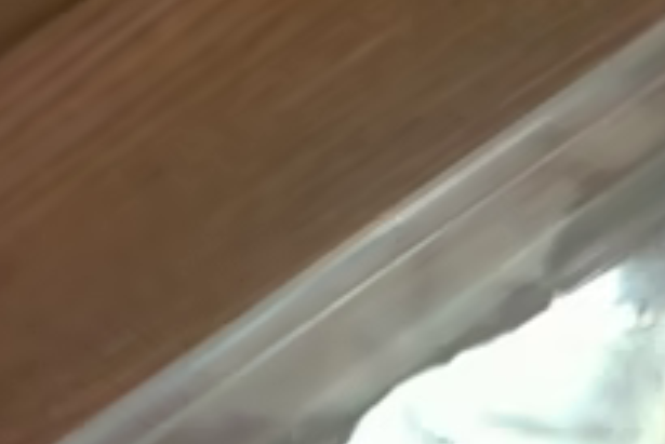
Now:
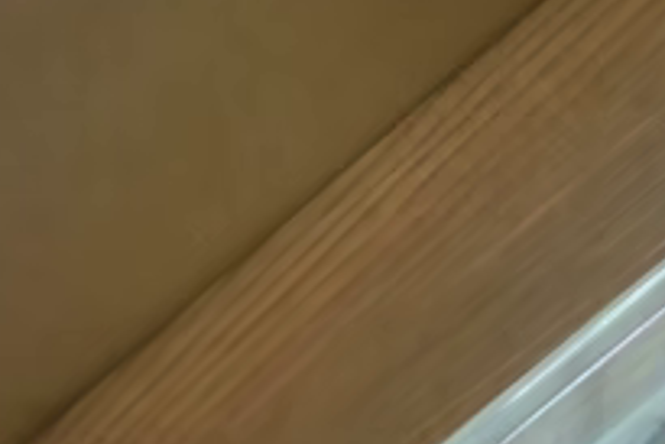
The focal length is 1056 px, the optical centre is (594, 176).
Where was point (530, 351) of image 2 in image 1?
[348, 208]
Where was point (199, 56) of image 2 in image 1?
out of view
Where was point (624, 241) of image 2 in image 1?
[472, 88]
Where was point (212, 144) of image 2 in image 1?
out of view
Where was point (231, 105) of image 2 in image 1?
out of view
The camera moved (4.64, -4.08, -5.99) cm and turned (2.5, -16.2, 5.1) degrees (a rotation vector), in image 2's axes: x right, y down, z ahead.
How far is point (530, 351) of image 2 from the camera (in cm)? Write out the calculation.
Same point in image 1: (348, 208)
Lens distortion: small
Without the rotation = (348, 208) rotated by (-2.5, 16.2, -5.1) degrees = (656, 261)
Disparity in x = 656 − 530 = 126 px
Pixels from centre = 656 − 594 = 62 px
Depth = (focal length × move right − pixels from centre × move ahead) / disparity = (1056 × 4.64 − 62 × (-5.99)) / 126 = (4899.84 − (-371.38)) / 126 = 5271.22 / 126 = 41.8 cm
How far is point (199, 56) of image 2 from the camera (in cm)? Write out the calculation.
Same point in image 1: out of view, so can't triangulate
Depth by eye ≈ 39.5 cm
